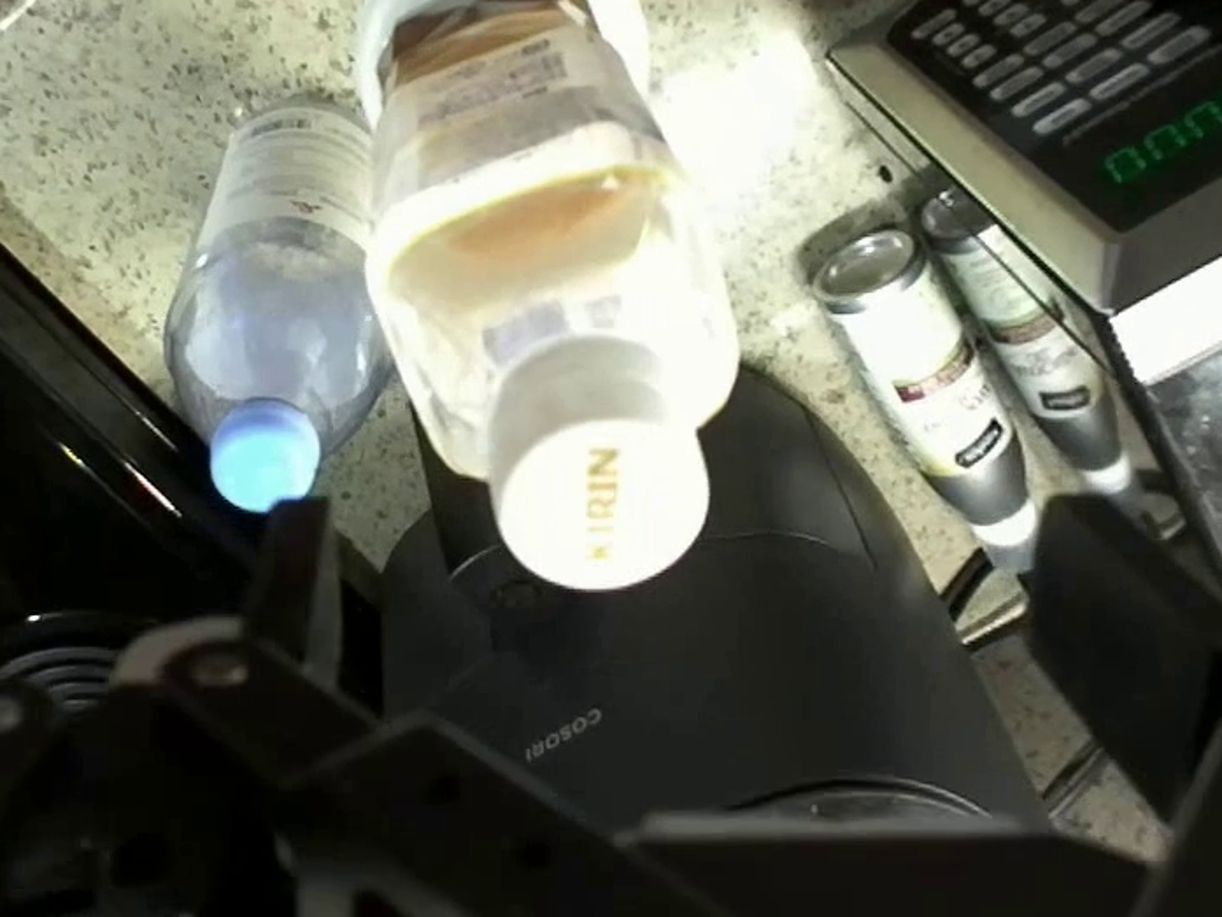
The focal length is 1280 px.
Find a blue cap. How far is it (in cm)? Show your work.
Pixel: (262, 440)
Endpoints: (211, 456), (319, 456)
Span in the image = 319 - 211 = 108 px
Physical span ~ 3.2 cm
Distance from the camera = focal length * physical span / span in the image = 1280 * 3.2 / 108 = 37.9 cm
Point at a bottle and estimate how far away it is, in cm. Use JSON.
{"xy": [277, 358], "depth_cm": 41.1}
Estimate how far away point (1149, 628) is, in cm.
13.4
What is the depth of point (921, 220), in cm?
60.0
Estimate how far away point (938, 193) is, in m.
0.59
